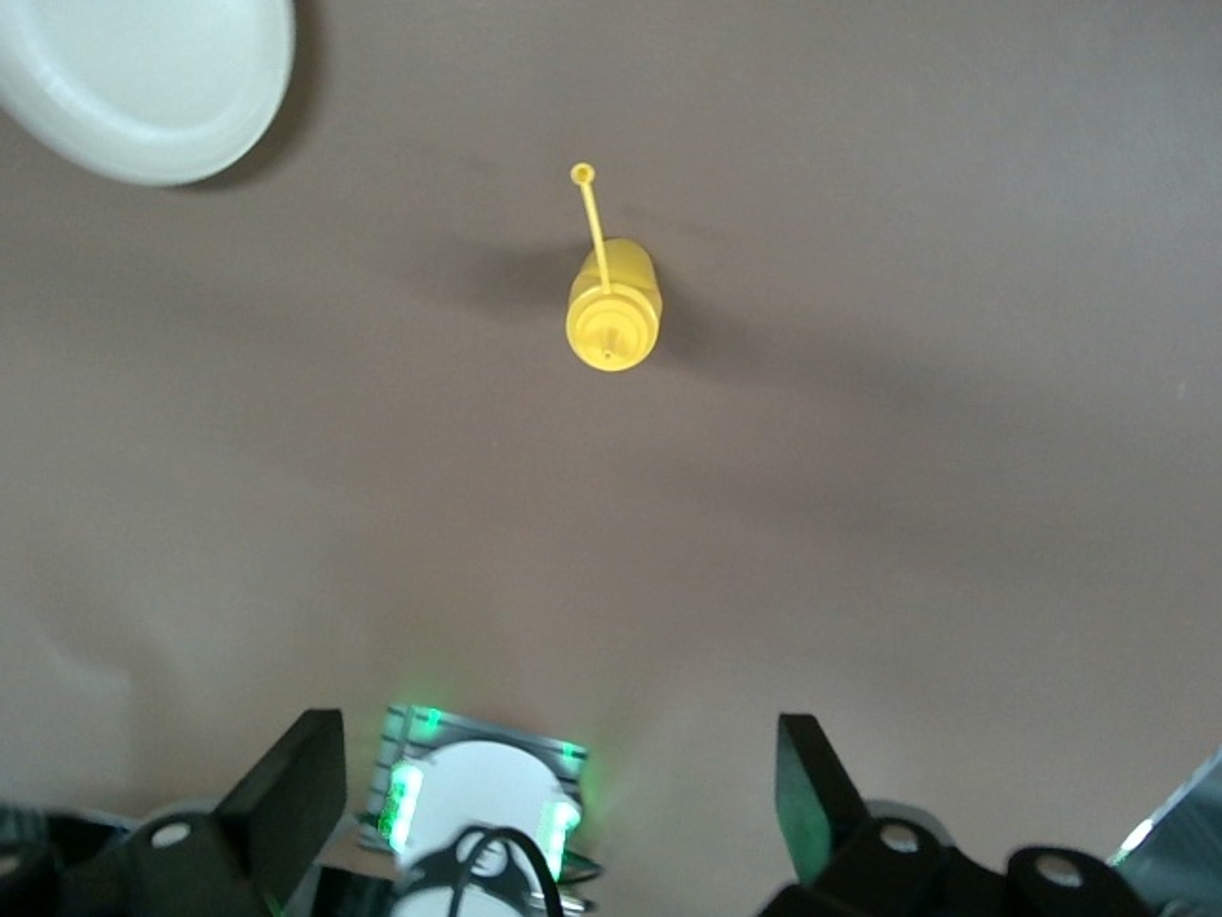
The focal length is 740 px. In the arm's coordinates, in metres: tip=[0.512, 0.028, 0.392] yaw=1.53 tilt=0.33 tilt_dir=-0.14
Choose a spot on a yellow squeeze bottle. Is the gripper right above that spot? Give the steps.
Yellow squeeze bottle: pixel (613, 323)
Where the gripper would land: (613, 307)
Gap right in the picture ~ 0.004 m
Gap up in the picture ~ 0.028 m (measured parallel to the ground, though from here the point appears below the landing spot)
Picture right, in the arm's axes = (cos(yaw), sin(yaw)) = (cos(1.53), sin(1.53)) = (0.041, 0.999)
Picture up, in the arm's axes = (-sin(yaw), cos(yaw)) = (-0.999, 0.041)
Move = gap right * picture right + gap up * picture up = 0.004 * (0.041, 0.999) + 0.028 * (-0.999, 0.041) = (-0.028, 0.005) m
Target = tip + move = (0.512, 0.028) + (-0.028, 0.005) = (0.484, 0.033) m
Length of the move = sqrt((-0.028)**2 + 0.005**2) = 0.028 m
Lined up (within 0.02 m)? 0.028 >= 0.02, so no
